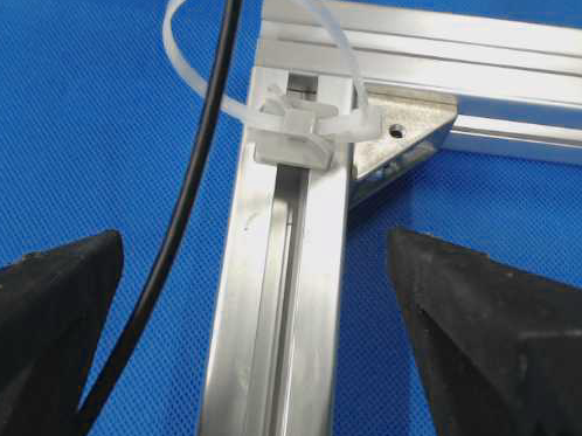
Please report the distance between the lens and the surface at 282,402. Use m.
0.169 m.

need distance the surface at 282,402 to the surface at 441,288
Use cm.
5.6 cm.

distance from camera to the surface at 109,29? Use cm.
24.1 cm.

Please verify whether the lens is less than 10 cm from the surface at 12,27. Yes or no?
No.

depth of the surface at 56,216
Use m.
0.210 m.

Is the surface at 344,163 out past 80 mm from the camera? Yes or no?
Yes.

